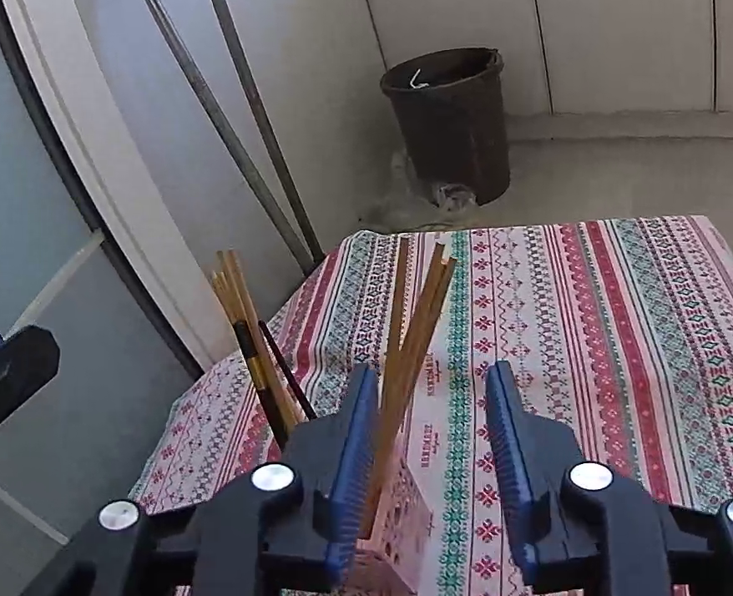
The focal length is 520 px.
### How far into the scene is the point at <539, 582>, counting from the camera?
69 mm

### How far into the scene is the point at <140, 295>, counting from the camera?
507 mm

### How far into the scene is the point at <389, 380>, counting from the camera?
263 mm

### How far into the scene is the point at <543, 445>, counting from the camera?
90 mm

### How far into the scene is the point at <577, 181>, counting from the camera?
1039 mm

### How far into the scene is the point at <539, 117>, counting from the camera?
1136 mm

